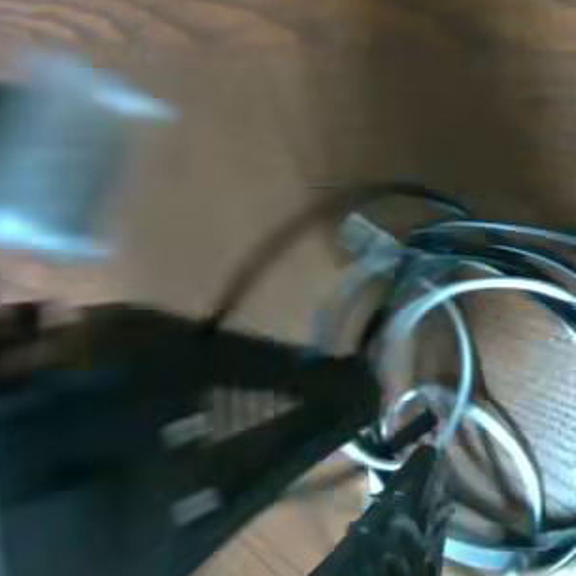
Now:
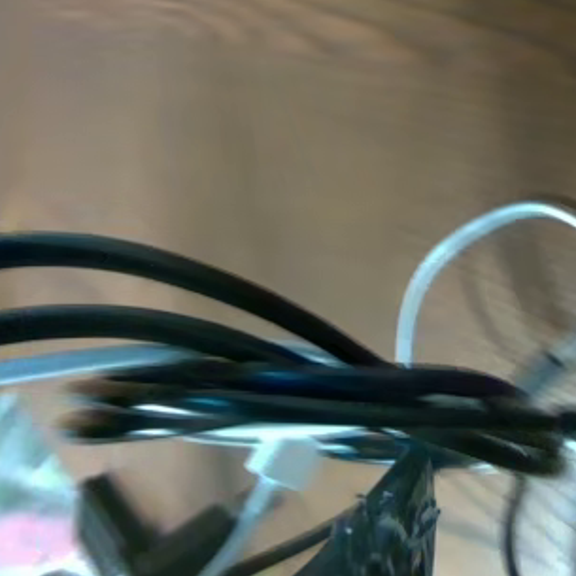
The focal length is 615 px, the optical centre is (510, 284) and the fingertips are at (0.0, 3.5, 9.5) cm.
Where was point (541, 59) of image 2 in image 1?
[412, 22]
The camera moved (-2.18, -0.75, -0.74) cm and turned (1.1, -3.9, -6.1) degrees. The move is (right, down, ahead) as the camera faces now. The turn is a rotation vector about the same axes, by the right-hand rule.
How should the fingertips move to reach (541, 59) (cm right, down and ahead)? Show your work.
Same point in image 1: (412, 22)
Lens distortion: small
With the camera's turn undone = (412, 22) rotated by (-1.1, 3.9, 6.1) degrees = (482, 31)
Disparity in x = 482 - 541 = -59 px
Pixels from centre = 482 - 510 = -28 px
Depth = (focal length * move right - pixels from centre * move ahead) / disparity = (615 * (-2.18) - (-28) * (-0.74)) / (-59) = (-1340.7 - 20.72) / (-59) = -1361.42 / (-59) = 23.1 cm
Right of the camera = (x - centre x) * depth / focal length = (541 - 510) * 23.1 / 615 = 1.2 cm
Down from the camera = (y - centre y) * depth / focal length = (59 - 284) * 23.1 / 615 = -8.5 cm
Offset = (right, down, depth) - fingertips = (1.2, -8.5, 23.1) - (0.0, 3.5, 9.5) = (1.2, -12.0, 13.6) cm
Between the fingers? no
